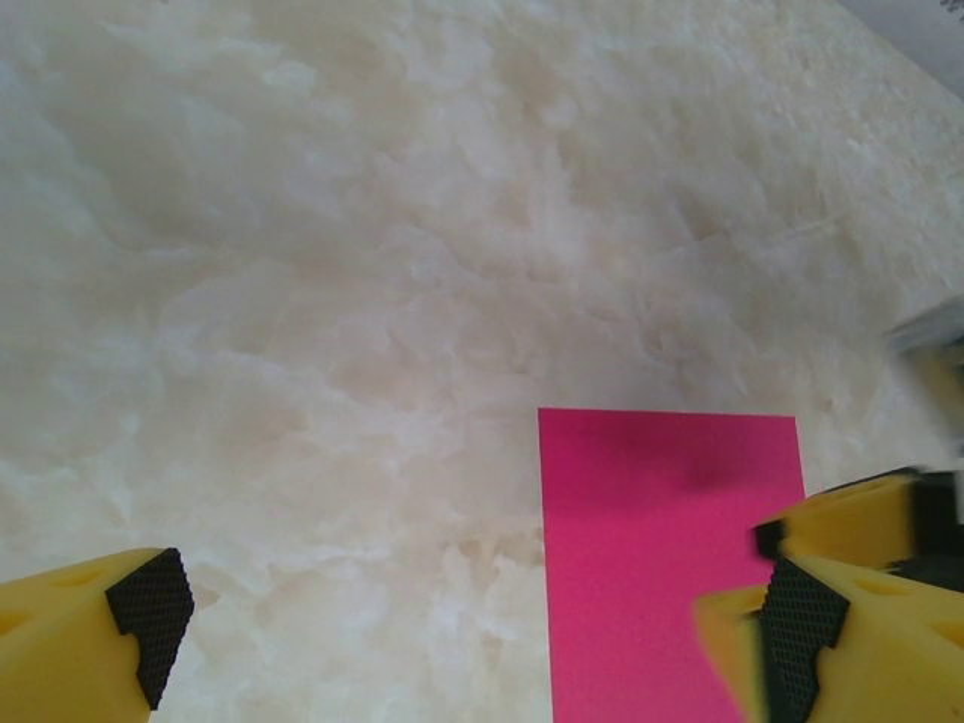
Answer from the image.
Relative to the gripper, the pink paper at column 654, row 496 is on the right.
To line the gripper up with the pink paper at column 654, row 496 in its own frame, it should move 8.5 centimeters to the right and 10.7 centimeters down.
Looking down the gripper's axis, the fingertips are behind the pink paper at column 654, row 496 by 15.7 centimeters.
